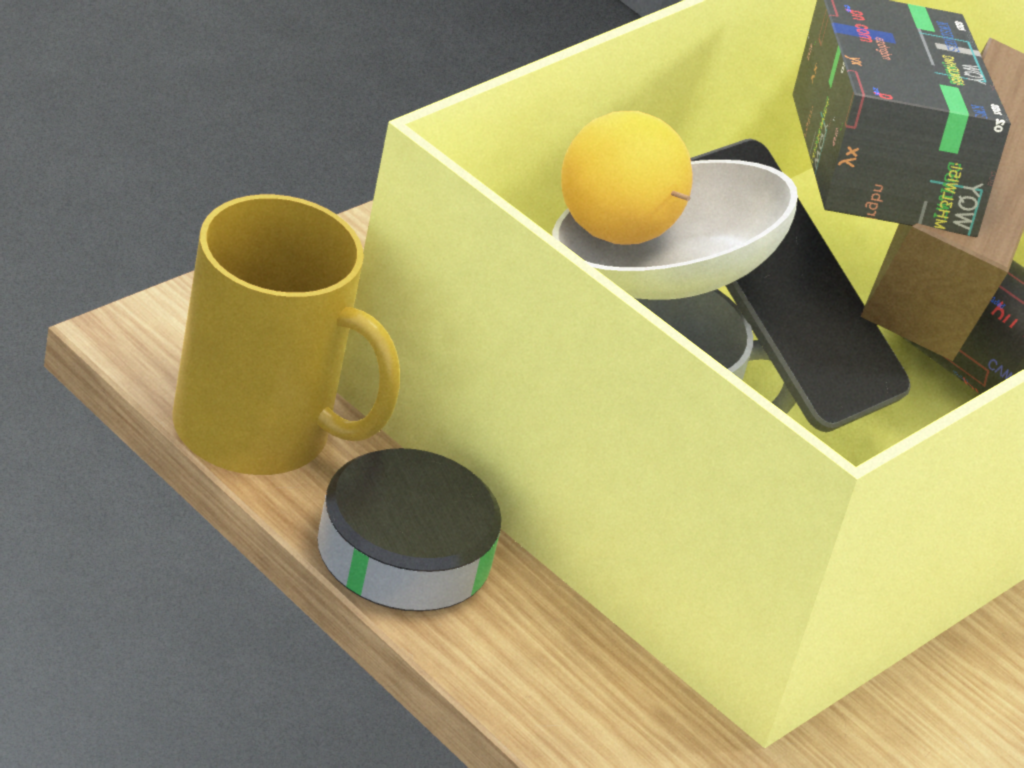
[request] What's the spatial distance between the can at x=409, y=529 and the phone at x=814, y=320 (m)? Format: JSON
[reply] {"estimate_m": 0.25}
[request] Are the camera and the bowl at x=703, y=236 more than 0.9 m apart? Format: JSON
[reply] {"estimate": true}
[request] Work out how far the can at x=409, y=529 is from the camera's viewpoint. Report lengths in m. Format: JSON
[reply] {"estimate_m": 1.47}
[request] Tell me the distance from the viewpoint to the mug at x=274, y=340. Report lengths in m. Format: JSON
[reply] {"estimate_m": 1.48}
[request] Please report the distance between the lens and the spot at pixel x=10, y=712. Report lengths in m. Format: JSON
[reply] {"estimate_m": 2.36}
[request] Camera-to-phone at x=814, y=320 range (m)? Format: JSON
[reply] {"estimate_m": 1.57}
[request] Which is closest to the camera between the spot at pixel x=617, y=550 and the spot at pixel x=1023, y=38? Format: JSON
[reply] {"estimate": "spot at pixel x=617, y=550"}
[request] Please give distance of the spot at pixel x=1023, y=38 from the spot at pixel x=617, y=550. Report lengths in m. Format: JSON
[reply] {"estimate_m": 0.42}
